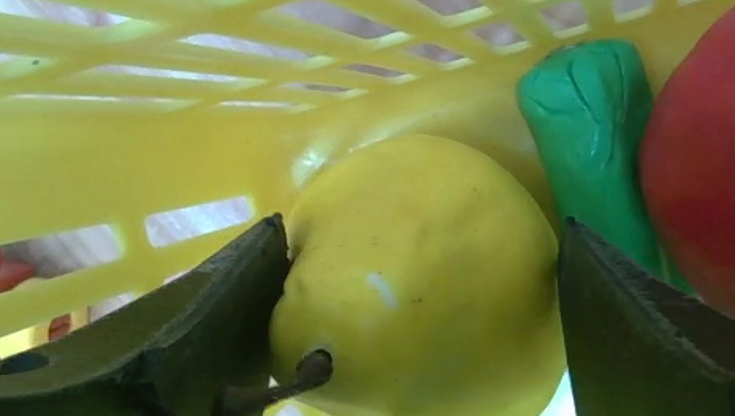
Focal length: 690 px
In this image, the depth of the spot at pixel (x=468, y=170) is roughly 0.135 metres.
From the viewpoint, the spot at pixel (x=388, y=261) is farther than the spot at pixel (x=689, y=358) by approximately 0.043 metres.
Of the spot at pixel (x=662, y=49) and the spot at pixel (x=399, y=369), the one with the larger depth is the spot at pixel (x=662, y=49).
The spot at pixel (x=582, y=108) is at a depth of 0.140 metres.
